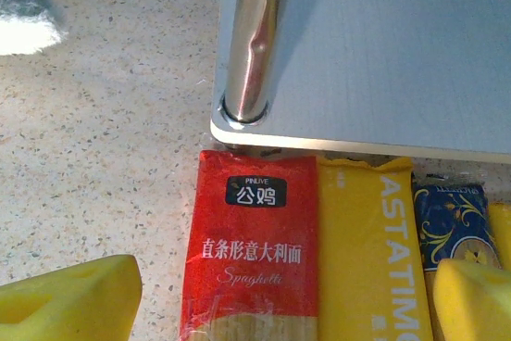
On a centred gripper, which side is a bumper pad against the yellow pack @ (375, 325) least needed, right or left?
left
Excluding the object nearer the right edge of the view, which one remains, the red pack @ (249, 286) or the yellow pack @ (375, 325)?
the red pack
